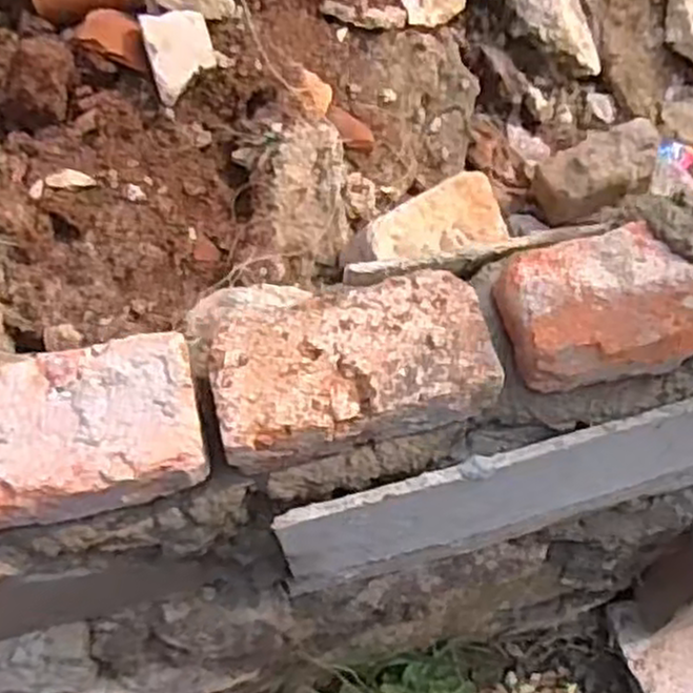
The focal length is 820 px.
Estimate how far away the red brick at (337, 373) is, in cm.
46.6
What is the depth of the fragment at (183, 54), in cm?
96.2
